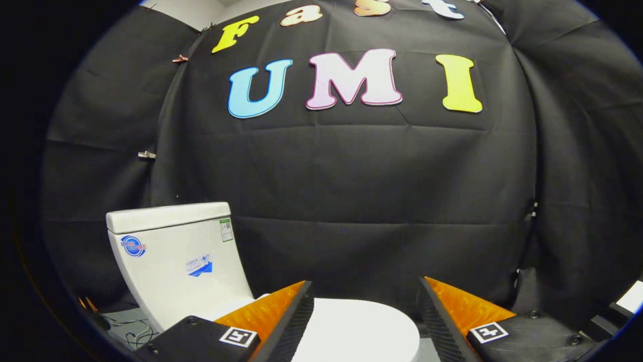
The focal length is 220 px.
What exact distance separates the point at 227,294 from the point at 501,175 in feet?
3.30

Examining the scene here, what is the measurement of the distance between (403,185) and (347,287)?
49.1 cm

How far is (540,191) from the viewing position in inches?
21.18

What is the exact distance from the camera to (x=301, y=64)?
82.7 cm

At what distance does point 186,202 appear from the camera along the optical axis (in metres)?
0.94

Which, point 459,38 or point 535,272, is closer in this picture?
point 535,272

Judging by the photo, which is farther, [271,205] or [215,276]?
[271,205]

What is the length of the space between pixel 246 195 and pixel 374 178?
50.5cm

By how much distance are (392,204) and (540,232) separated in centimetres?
63.7

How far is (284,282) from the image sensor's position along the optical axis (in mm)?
810

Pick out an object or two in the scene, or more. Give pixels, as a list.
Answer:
- toilet lid [352, 345]
- tank [180, 261]

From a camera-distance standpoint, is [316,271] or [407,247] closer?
[407,247]

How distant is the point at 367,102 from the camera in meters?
0.75

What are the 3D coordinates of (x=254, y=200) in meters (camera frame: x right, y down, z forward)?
(-0.266, 0.084, 0.843)

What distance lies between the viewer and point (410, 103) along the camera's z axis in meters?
0.71

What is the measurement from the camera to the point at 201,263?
0.44 metres

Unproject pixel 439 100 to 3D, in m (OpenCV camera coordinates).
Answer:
(0.421, -0.354, 0.688)

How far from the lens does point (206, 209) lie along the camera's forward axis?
501 mm
